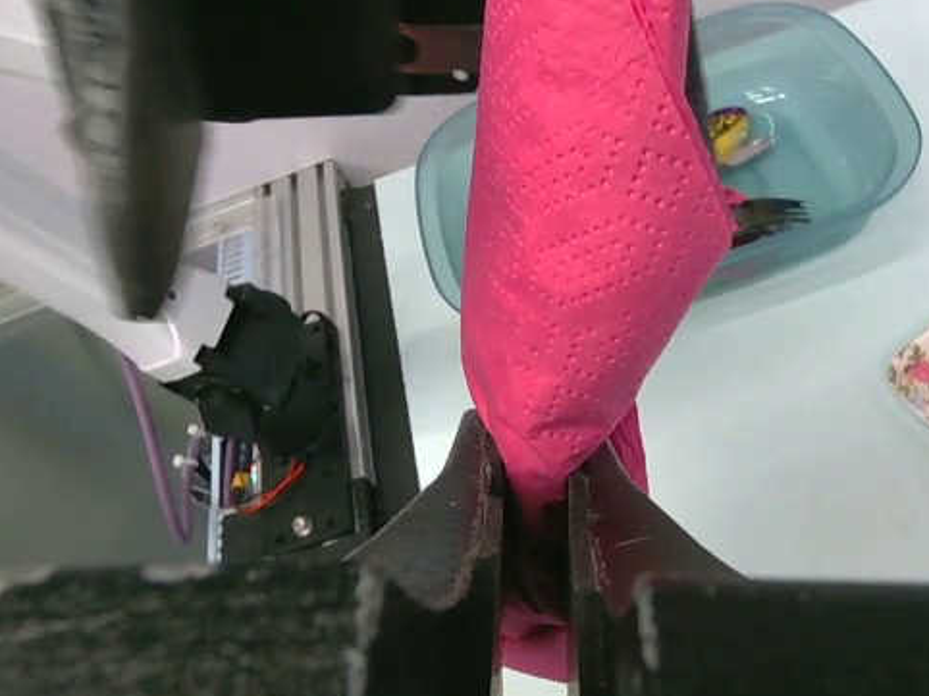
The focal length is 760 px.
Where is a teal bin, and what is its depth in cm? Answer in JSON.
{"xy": [789, 64], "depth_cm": 62.6}
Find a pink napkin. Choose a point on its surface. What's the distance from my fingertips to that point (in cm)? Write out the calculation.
Where the fingertips would meet: at (540, 429), depth ≈ 14.9 cm
Pink napkin: at (600, 218), depth ≈ 9.0 cm
Forward = object depth − fingertip depth = 9.0 − 14.9 = -5.9 cm
Right of the fingertips ≈ 0.8 cm
Down from the fingertips ≈ -3.2 cm
Distance = √(forward² + right² + down²) = √((-5.9)² + 0.8² + (-3.2)²) = 6.8 cm
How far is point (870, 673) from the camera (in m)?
0.031
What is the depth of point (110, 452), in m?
0.640
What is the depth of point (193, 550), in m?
0.567
